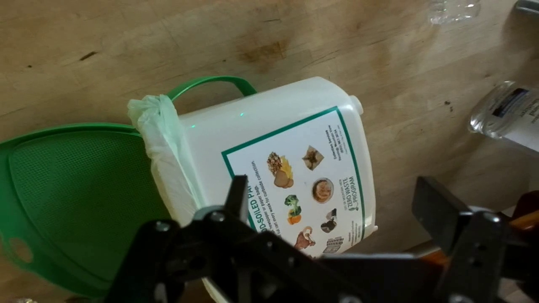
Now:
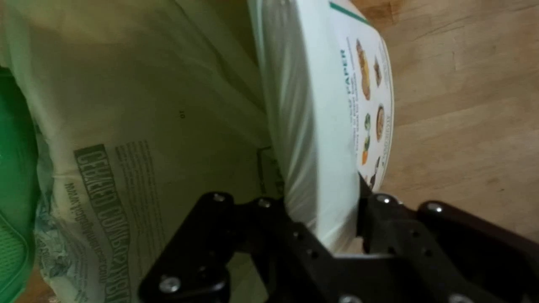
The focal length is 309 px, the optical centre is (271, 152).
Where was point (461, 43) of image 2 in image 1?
[334, 70]
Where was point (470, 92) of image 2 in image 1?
hidden
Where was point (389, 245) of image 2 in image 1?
on the gripper
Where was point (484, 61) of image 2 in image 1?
[351, 82]
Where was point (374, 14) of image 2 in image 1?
[268, 51]
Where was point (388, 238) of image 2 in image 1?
on the gripper
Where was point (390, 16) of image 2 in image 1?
[279, 52]
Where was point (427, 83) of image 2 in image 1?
hidden
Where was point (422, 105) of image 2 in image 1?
hidden
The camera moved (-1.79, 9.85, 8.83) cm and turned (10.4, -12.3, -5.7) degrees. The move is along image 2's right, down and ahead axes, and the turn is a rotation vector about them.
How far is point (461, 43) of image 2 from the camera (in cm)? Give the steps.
In image 1: (334, 70)
Lens distortion: small
Without the rotation = (334, 70) rotated by (-10.4, 12.3, 5.7) degrees = (410, 135)
Shift in y = 135 - 43 = 92 px
Pixels from centre = 135 - 152 = -17 px
Depth = (focal length * move down - pixels from centre * move ahead) / shift = (309 * 9.85 - (-17) * 8.83) / 92 = (3043.65 - (-150.11)) / 92 = 3193.76 / 92 = 34.7 cm
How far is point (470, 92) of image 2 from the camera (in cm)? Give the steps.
In image 1: hidden, so can't triangulate
Depth by eye: about 36.4 cm
